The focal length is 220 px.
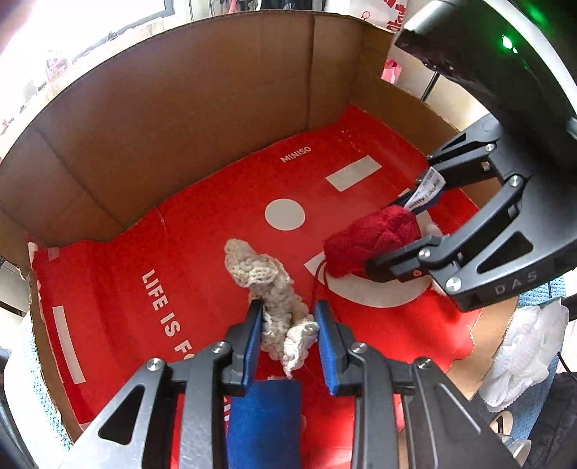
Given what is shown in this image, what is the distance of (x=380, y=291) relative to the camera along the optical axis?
148 mm

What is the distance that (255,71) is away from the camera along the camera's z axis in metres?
0.124

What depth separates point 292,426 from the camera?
9.8 centimetres

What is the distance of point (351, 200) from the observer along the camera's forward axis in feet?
0.603

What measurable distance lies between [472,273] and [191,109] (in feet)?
0.607

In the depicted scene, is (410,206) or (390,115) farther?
(390,115)

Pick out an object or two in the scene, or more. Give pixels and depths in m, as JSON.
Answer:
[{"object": "flattened red paper bag", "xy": [216, 234], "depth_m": 0.164}, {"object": "plush", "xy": [370, 238], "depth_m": 0.131}, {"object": "cardboard box", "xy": [179, 126], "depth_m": 0.128}]

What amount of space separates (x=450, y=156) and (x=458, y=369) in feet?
0.485

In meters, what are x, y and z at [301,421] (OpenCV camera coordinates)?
(0.007, 0.104, 0.105)

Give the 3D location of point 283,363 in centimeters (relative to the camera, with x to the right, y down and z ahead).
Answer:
(-0.3, 5.6, 9.9)

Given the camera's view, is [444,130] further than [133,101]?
Yes

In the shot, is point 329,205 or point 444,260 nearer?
point 444,260

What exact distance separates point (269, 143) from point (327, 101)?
0.257ft

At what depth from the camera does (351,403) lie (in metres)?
0.115

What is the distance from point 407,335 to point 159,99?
235 millimetres

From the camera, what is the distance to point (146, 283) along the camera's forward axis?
144 millimetres

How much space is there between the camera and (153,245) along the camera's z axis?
0.517ft

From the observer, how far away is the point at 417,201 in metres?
0.128
